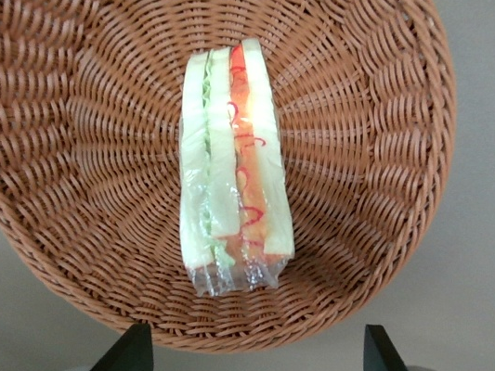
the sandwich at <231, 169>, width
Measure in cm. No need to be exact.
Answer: I'd say 5 centimetres.
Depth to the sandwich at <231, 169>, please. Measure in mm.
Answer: Maybe 170 millimetres.
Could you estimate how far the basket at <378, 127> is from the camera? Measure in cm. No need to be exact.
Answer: Roughly 25 centimetres from the viewpoint.
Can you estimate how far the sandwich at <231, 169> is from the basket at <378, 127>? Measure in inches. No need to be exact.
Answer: My estimate is 5 inches.
